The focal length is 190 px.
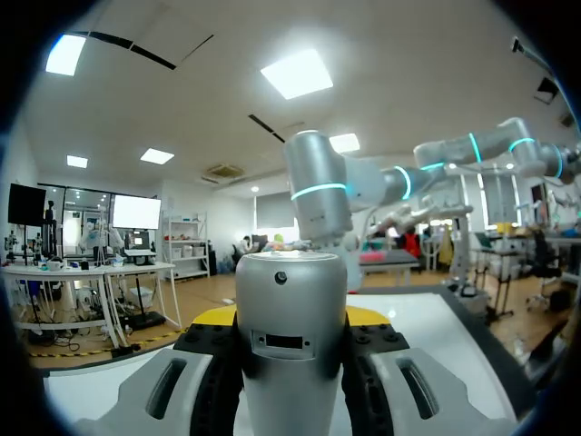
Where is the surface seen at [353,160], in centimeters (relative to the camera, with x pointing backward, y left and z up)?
(-35.8, -11.7, 12.8)

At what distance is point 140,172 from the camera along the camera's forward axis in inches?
131.68

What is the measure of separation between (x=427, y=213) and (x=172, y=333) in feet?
8.797

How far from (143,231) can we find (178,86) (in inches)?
67.63

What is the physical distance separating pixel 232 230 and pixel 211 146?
127.55 inches

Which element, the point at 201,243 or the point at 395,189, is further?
the point at 201,243

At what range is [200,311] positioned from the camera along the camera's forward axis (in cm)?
224.8

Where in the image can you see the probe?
(290, 310)

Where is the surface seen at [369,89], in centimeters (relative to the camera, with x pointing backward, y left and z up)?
(-175.0, -89.3, 160.9)

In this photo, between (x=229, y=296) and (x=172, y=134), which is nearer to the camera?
(x=172, y=134)

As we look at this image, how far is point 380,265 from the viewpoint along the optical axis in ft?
4.661

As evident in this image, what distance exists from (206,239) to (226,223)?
40.13 inches

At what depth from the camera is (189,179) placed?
4.464m

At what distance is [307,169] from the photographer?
31.3 centimetres

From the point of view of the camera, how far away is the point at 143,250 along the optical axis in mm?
1680

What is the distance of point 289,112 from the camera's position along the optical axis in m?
2.292

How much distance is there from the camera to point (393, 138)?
2.864m
